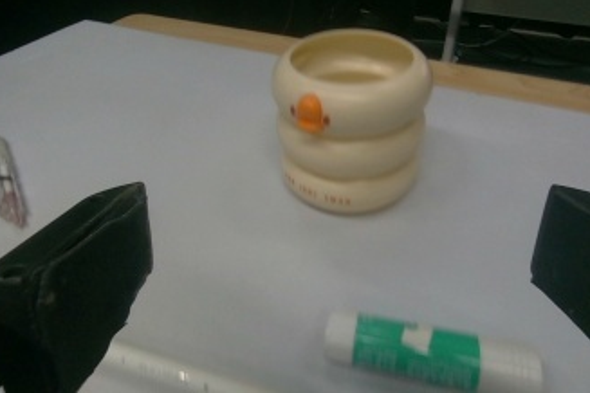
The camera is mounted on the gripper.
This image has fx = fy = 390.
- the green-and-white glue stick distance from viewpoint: 17.9 cm
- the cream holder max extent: 13.1 cm
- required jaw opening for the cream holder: 9.2 cm
